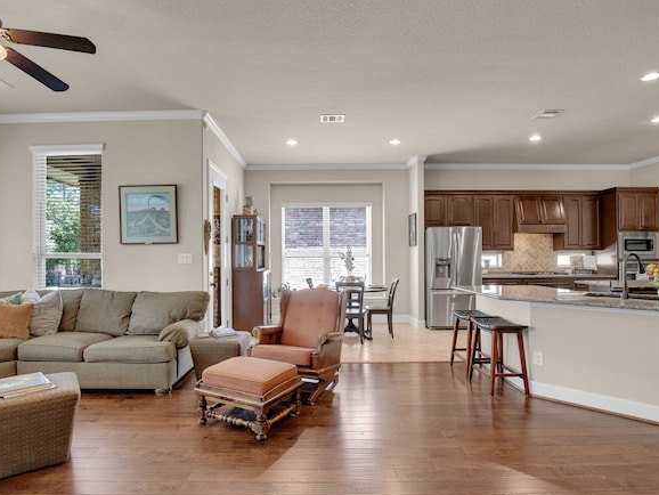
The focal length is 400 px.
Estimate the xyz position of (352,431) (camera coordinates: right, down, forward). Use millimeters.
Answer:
(166, 1316, 2853)

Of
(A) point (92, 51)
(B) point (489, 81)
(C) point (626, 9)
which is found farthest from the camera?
(B) point (489, 81)

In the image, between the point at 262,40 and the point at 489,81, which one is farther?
the point at 489,81

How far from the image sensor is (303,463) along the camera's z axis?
241 centimetres

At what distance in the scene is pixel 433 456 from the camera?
8.20 feet

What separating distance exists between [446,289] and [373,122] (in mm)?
3218

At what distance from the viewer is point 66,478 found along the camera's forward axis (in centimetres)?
223

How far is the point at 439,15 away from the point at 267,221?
5168mm

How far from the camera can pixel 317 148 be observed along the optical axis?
20.7ft

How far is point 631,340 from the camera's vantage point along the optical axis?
318 cm

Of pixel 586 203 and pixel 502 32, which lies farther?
pixel 586 203

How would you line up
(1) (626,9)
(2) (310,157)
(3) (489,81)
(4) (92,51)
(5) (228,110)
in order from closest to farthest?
(4) (92,51) → (1) (626,9) → (3) (489,81) → (5) (228,110) → (2) (310,157)

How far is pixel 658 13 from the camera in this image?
2819 millimetres

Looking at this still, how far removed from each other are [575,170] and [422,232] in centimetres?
326

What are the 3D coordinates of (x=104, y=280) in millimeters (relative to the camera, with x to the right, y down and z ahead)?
(-2640, 382, 4630)

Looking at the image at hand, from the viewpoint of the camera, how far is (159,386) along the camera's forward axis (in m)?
3.57

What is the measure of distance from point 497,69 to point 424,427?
3070 mm

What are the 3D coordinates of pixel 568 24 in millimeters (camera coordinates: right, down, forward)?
(1695, -1582, 2938)

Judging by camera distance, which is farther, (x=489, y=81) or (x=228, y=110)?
(x=228, y=110)

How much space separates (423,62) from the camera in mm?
3469

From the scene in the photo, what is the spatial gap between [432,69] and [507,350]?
2796 millimetres

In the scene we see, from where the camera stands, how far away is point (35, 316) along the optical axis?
3.84 m

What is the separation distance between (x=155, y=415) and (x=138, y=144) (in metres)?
3.09
